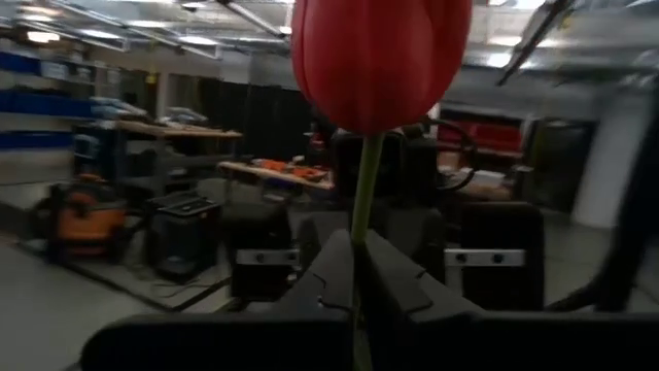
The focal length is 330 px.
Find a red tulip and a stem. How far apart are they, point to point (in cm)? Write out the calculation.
Red tulip: pixel (378, 47), depth ≈ 7.5 cm
Stem: pixel (372, 150), depth ≈ 9.2 cm
Gap across the image ≈ 2.1 cm
Depth gap = 9.2 − 7.5 = 1.7 cm
Distance = √(gap across the image² + depth gap²) = √(2.1² + 1.7²) = 2.7 cm
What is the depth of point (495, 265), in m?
0.184
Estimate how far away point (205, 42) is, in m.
4.805
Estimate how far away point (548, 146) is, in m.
4.595
